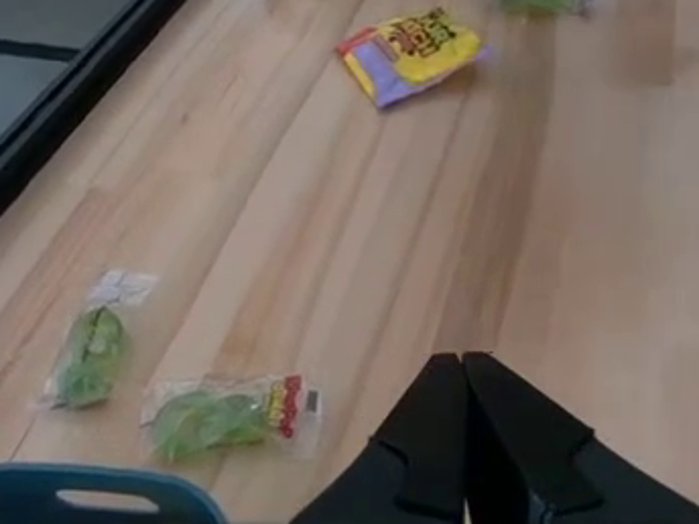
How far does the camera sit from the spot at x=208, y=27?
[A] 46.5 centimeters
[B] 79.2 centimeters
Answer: A
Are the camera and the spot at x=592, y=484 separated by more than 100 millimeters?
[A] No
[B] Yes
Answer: A
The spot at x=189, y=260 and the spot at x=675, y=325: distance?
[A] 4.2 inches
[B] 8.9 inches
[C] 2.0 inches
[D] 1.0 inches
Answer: B
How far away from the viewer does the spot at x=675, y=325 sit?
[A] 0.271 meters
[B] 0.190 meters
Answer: A
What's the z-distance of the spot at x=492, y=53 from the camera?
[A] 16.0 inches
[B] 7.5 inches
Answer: A
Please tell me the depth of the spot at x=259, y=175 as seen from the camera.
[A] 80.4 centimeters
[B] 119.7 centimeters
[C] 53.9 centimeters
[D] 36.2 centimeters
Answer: D
